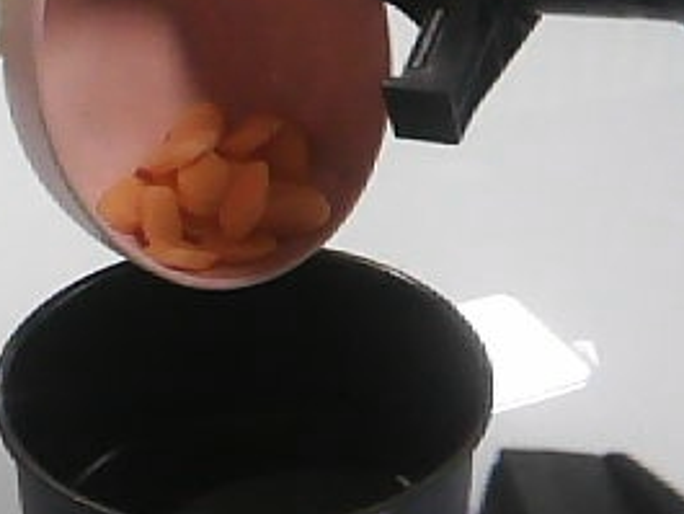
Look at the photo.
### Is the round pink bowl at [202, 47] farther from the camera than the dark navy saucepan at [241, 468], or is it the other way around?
The dark navy saucepan.

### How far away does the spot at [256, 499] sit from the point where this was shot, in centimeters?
49.5 cm.

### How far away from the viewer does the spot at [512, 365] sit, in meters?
0.579 m.

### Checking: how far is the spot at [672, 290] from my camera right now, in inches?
25.0 in.

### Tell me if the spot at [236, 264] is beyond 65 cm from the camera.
No.

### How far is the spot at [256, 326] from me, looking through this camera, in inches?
19.5 in.

